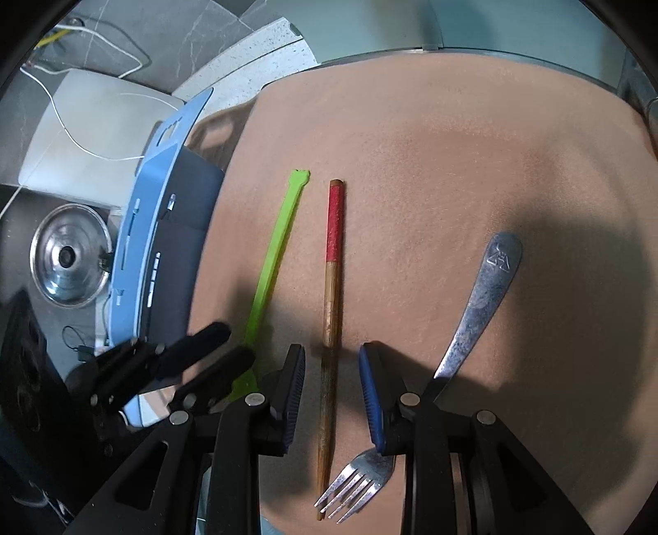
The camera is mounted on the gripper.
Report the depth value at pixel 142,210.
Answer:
0.273 meters
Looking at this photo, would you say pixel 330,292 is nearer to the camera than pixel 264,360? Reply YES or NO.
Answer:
YES
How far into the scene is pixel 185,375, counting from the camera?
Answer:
0.208 meters
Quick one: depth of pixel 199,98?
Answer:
0.172 meters
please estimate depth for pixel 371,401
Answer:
0.085 meters
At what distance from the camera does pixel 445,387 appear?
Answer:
0.100 meters
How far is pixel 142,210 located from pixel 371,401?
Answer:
0.368 meters
